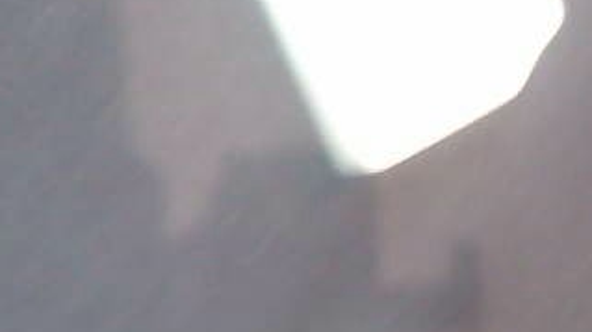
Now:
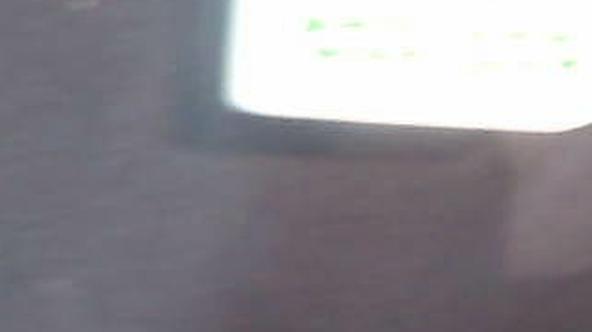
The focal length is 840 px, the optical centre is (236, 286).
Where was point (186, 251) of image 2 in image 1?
out of view
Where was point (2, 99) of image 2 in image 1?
out of view
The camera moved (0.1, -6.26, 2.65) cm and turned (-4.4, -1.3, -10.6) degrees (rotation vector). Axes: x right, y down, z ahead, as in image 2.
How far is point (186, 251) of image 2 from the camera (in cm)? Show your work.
Match in image 1: out of view, so can't triangulate
Estimated depth ~ 12.3 cm
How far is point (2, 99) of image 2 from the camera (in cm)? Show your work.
Match in image 1: out of view, so can't triangulate
Estimated depth ~ 11.5 cm
